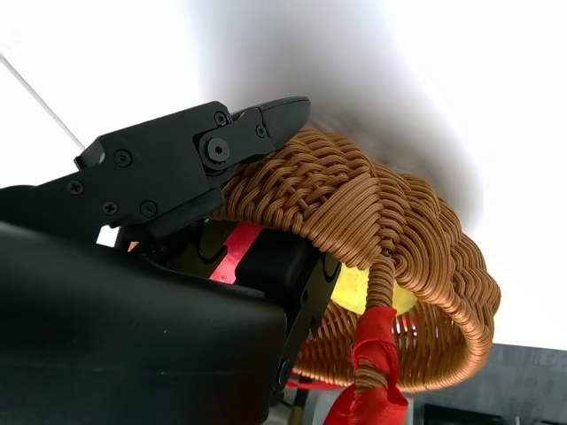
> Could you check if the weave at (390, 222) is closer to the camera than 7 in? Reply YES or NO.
YES.
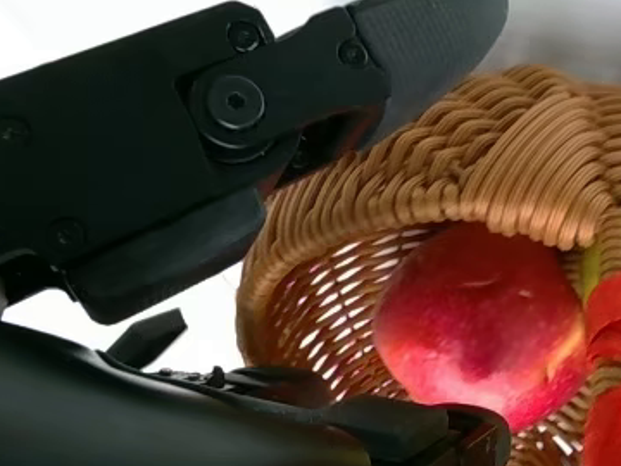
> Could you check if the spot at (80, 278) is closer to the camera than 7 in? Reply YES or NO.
YES.
